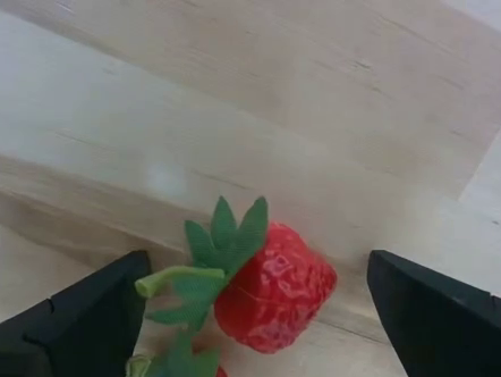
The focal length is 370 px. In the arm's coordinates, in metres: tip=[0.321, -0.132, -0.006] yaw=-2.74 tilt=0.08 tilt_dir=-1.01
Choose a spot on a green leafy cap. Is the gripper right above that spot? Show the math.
Green leafy cap: pixel (234, 248)
Going straight down, the gripper lands at: (269, 265)
Error right in the picture ≈ -0.010 m
Error up in the picture ≈ 0.010 m
Picture right, in the arm's axes = (cos(yaw), sin(yaw)) = (cos(-2.74), sin(-2.74)) = (-0.920, -0.391)
Picture up, in the arm's axes = (-sin(yaw), cos(yaw)) = (0.391, -0.920)
Move = error right × picture right + error up × picture up = -0.010 × (-0.920, -0.391) + 0.010 × (0.391, -0.920) = (0.013, -0.005) m
Goal = tip + move = (0.321, -0.132) + (0.013, -0.005) = (0.334, -0.137) m
Distance to move = √(0.013² + (-0.005)²) = 0.014 m
Lined up (within 0.02 m)? 0.014 < 0.02, so yes
